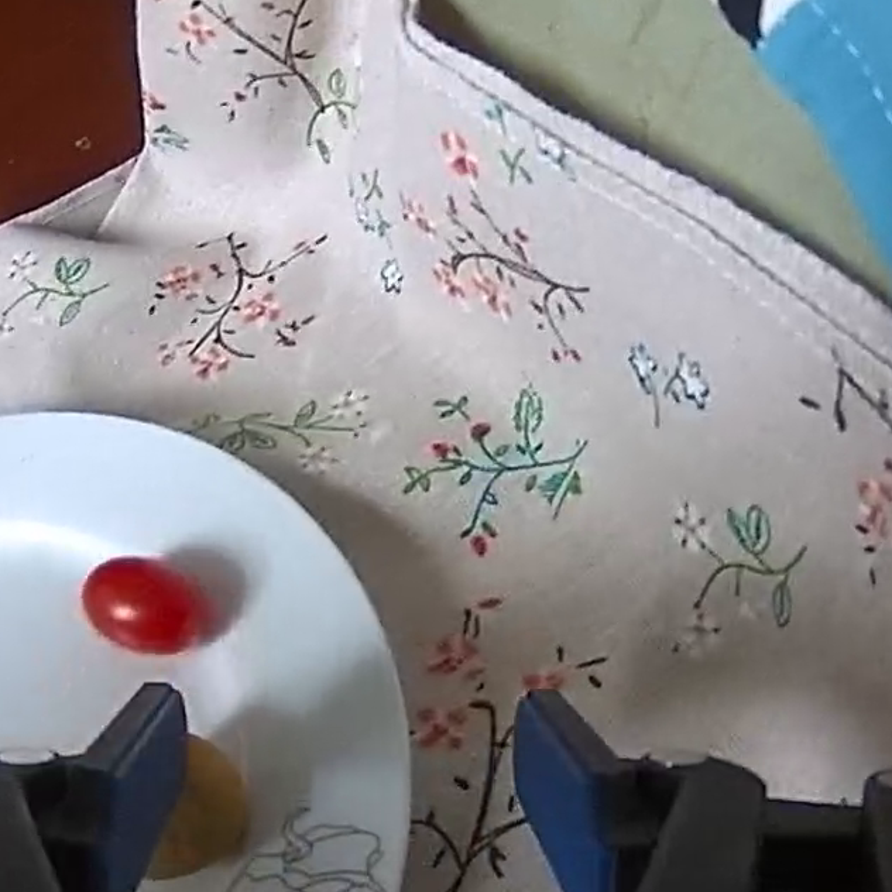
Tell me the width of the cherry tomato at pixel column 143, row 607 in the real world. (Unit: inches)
1.0 inches
